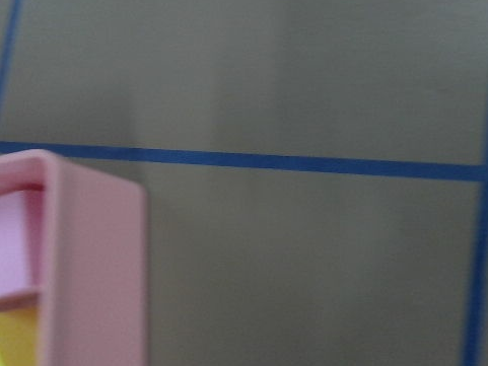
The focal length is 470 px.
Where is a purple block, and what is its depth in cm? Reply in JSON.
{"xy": [3, 227], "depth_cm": 30.5}
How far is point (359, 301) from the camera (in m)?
0.300
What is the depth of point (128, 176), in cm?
36.2
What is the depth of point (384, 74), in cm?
31.8
